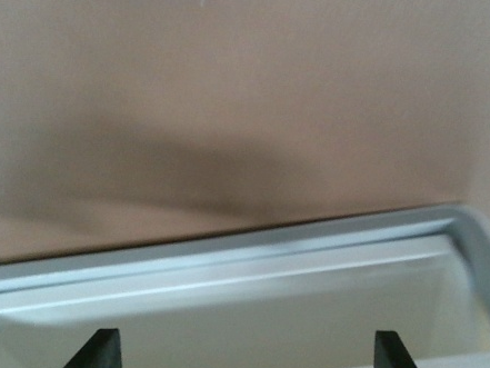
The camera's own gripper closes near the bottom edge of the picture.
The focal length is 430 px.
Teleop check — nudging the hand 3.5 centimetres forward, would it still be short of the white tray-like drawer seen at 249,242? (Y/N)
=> Y
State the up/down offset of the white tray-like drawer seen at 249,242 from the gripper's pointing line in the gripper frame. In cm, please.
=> up 3.1
